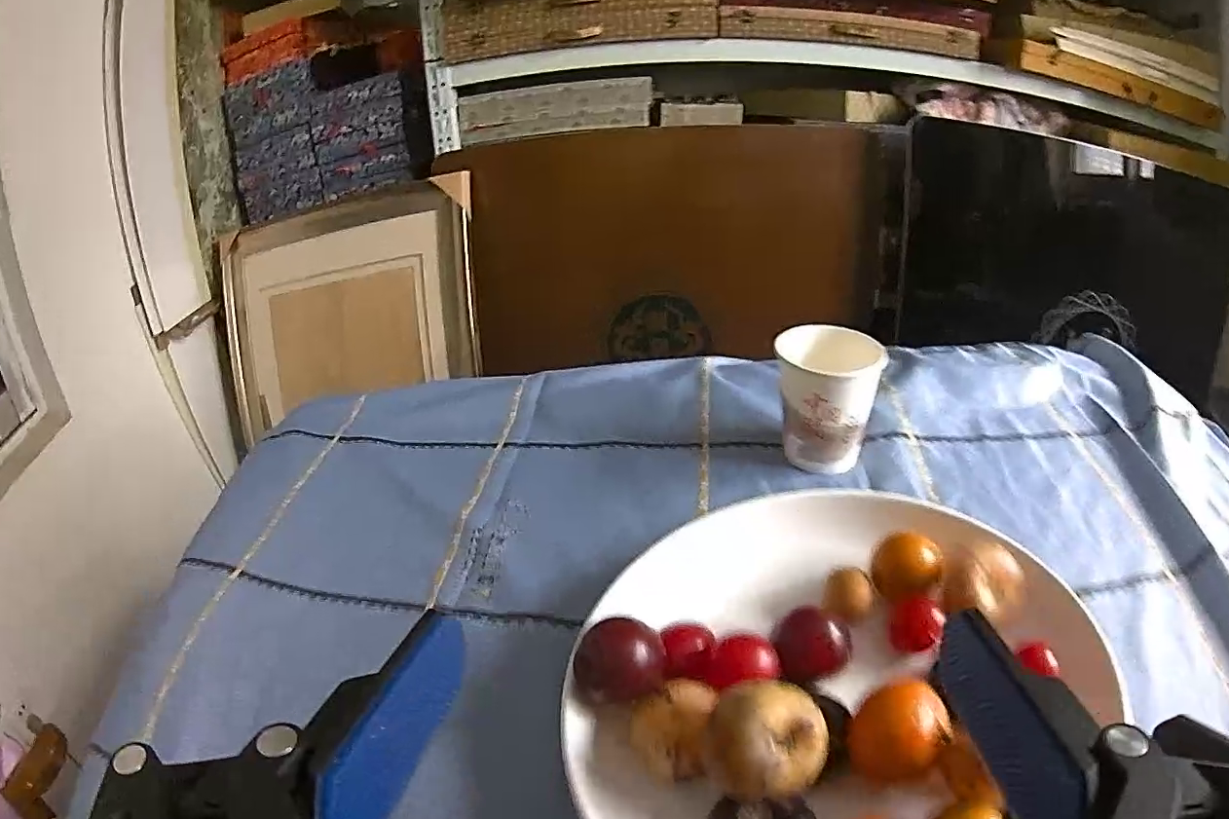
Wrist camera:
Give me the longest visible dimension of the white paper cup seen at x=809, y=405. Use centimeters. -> Looks like 10.5 centimeters.
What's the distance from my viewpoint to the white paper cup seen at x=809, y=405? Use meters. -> The camera is 0.380 meters from the white paper cup seen at x=809, y=405.
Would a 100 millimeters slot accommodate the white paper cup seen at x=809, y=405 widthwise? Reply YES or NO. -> YES
